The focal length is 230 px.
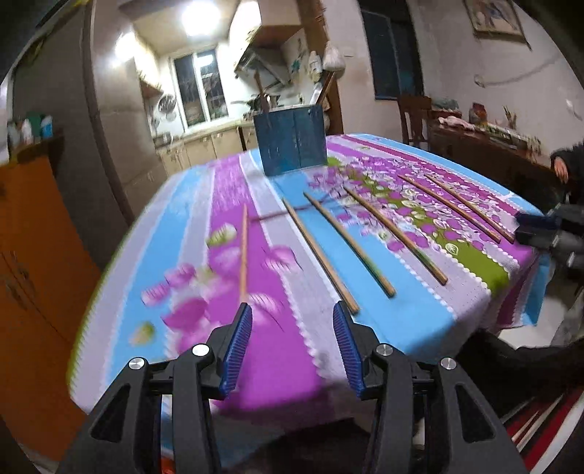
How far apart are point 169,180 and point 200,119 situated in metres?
3.155

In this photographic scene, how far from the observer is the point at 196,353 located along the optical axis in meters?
0.071

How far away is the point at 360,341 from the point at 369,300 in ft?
0.336

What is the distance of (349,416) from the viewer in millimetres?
108

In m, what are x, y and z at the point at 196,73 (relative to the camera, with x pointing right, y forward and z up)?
(-1.507, 2.527, 2.791)

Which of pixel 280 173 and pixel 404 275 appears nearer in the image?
pixel 404 275

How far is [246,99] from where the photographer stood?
293.2 centimetres

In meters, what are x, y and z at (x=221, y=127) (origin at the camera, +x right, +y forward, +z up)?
(-1.016, 2.806, 1.756)

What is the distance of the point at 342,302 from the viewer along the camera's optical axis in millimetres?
118

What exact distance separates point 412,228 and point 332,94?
1632 millimetres

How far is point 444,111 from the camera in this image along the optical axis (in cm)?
145.6

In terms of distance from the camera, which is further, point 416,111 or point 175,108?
point 175,108

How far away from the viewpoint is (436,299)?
0.529 ft

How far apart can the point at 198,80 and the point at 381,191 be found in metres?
3.822

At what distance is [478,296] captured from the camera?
5.88 inches

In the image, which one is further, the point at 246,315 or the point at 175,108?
the point at 175,108

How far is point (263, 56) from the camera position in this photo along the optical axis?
5.639 ft
